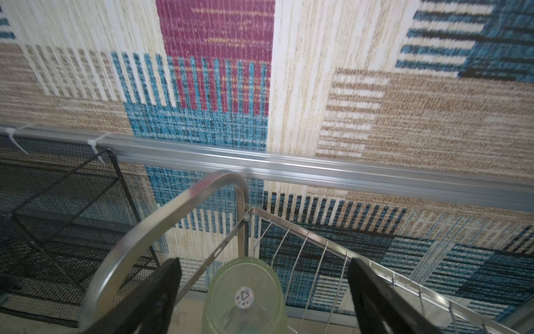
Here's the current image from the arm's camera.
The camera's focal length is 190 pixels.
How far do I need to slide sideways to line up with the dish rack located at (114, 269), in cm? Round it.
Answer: 9cm to the left.
